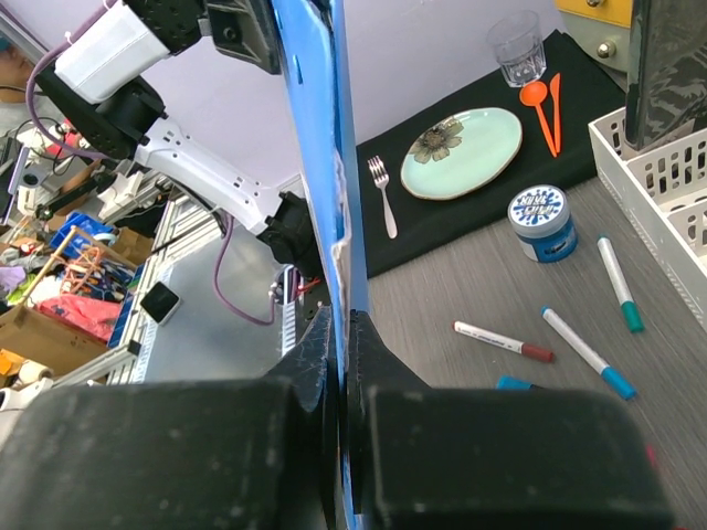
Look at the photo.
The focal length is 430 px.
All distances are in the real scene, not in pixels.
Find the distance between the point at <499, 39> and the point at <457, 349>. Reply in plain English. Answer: Going straight from the point at <499, 39> to the point at <457, 349> covers 51.4 cm.
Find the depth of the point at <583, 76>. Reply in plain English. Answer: The photo places the point at <583, 76> at a depth of 65.8 cm.
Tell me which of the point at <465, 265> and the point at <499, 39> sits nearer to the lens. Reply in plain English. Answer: Between the point at <465, 265> and the point at <499, 39>, the lens is nearest to the point at <465, 265>.
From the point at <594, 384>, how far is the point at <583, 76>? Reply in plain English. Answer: Measured point to point, the point at <594, 384> and the point at <583, 76> are 48.6 cm apart.
